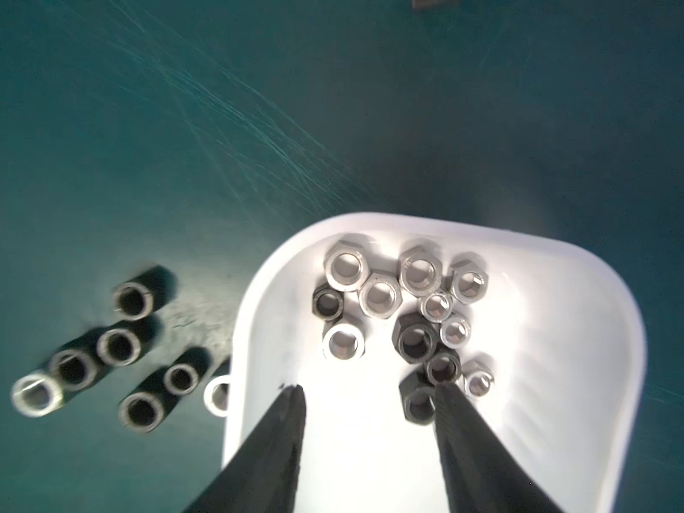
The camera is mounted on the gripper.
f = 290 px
Projected onto the approach axis, the distance from the fingertips to the dark nut near (328, 300) comes to 0.072 m.
In the photo, the darker nut near (416, 340) is found to the right of the gripper.
Straight-line range from the fingertips to the silver hex nut near (379, 298): 0.076 m.
The sideways correction needed to align the end effector with the dark nut near (328, 300) is 0.020 m left.
